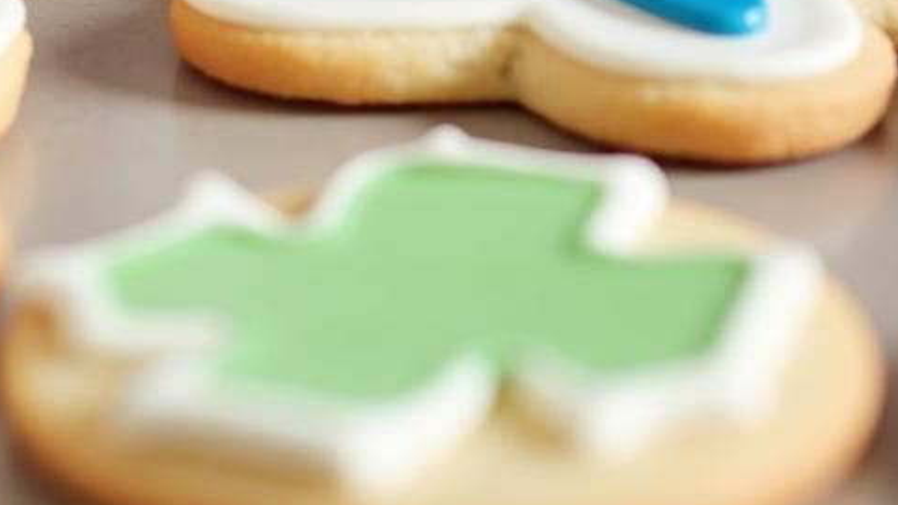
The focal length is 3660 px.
- From the camera, how far is the spot at x=97, y=334?
a: 137.8 cm
b: 80.2 cm
c: 27.2 cm
d: 46.7 cm
- c
- Let me check the distance from the white icing outline seen at x=453, y=390 to the decorated sugar cookie seen at x=438, y=371.
- 0.3 cm
- What is the distance between the camera and the decorated sugar cookie seen at x=438, y=371?
a: 26.6 cm
b: 16.6 cm
- a
- What depth would a depth sensor at the camera report for the white icing outline seen at x=453, y=390?
a: 44.6 cm
b: 26.3 cm
- b
- Checking: how far is the spot at x=69, y=168 from the spot at x=97, y=334?
a: 1.3 cm
b: 4.4 cm
c: 2.4 cm
- b
